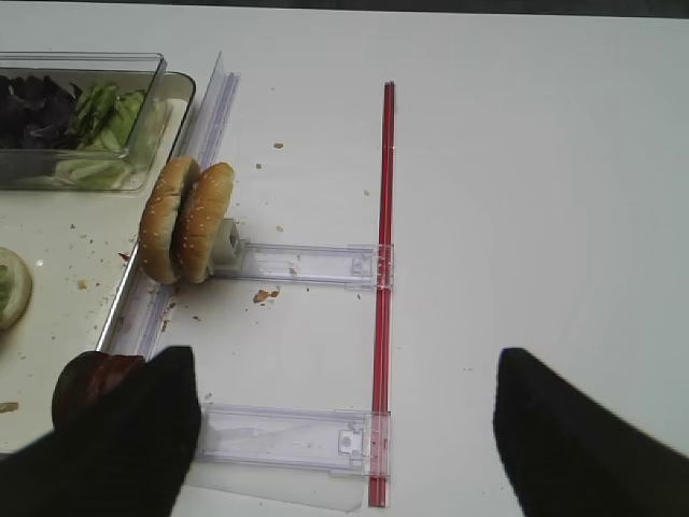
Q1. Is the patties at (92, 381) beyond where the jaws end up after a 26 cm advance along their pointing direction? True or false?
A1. False.

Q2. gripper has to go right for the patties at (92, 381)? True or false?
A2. False.

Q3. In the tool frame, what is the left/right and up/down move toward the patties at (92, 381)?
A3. Left: 13.6 cm and down: 10.0 cm.

